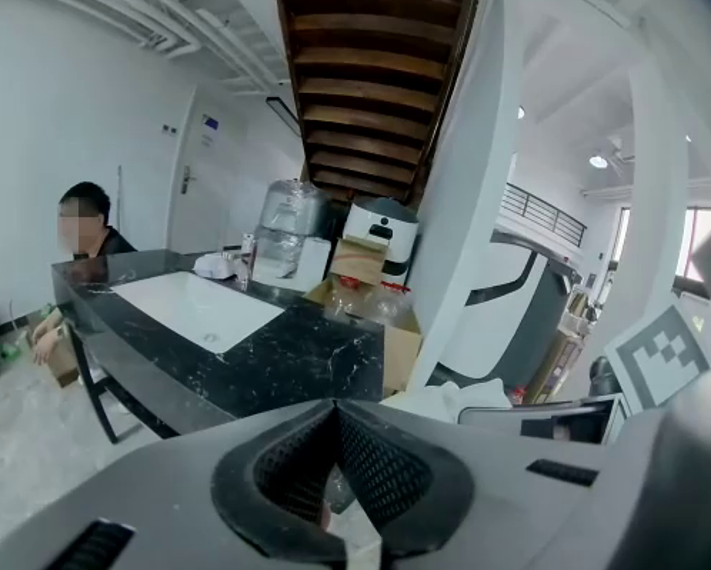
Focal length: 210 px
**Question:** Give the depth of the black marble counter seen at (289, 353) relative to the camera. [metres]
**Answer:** About 0.40 metres

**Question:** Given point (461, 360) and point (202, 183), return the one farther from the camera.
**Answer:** Point (202, 183)

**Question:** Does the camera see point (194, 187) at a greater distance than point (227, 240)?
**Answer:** No

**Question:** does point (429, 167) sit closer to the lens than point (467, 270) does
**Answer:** No

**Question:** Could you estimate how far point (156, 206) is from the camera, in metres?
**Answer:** About 1.70 metres

